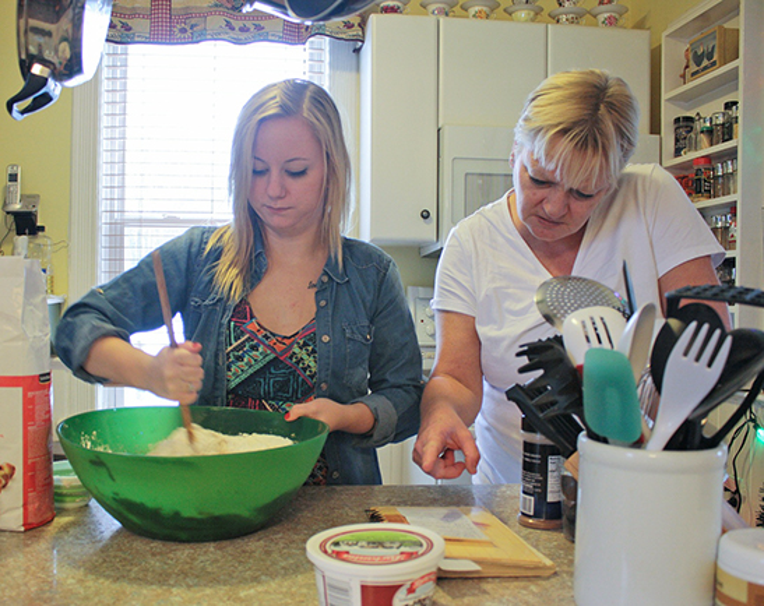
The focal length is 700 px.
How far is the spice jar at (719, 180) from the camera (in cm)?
247.9
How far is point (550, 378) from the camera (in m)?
0.63
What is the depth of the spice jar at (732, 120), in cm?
240.0
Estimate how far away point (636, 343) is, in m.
0.59
